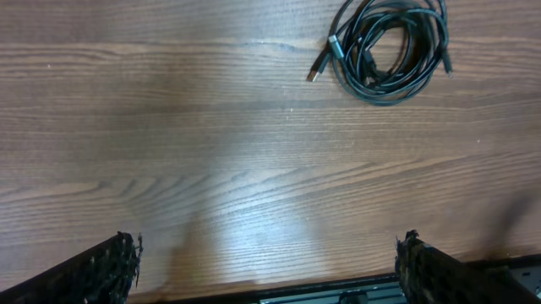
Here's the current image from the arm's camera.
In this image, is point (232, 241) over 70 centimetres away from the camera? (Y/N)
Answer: N
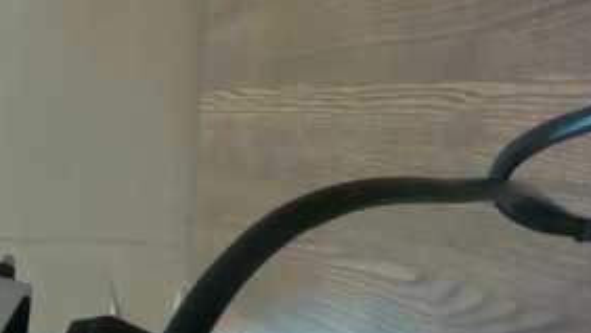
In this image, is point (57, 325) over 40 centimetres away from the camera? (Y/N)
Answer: Y
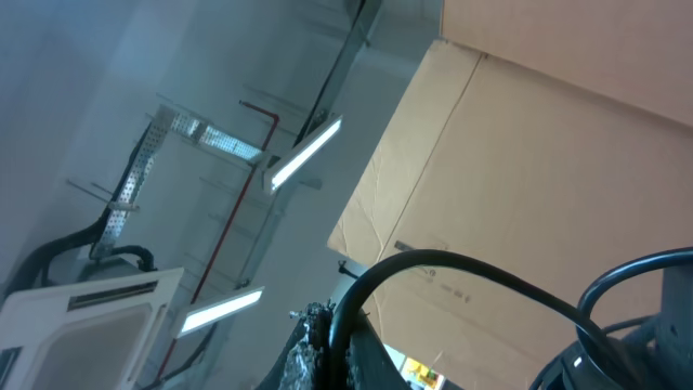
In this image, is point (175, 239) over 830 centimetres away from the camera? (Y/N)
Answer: N
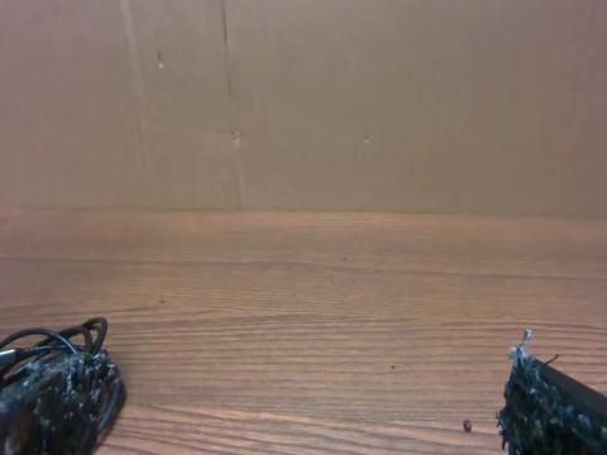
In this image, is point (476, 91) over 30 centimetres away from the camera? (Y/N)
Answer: Y
